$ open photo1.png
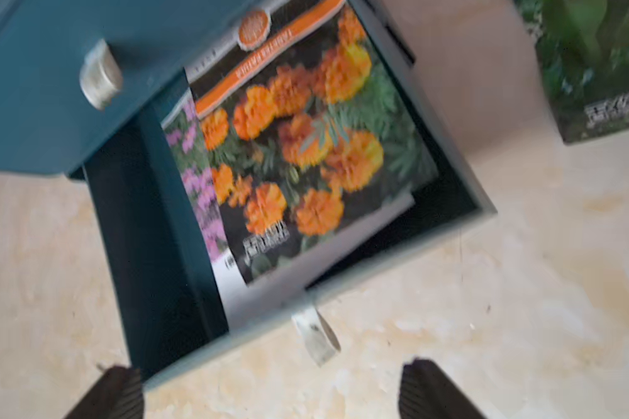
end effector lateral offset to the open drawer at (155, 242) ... left: 6.7cm
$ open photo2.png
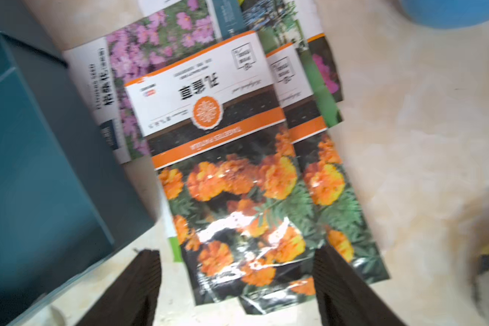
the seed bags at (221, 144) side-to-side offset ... left: 0.9cm
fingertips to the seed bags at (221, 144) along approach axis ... 10.0cm
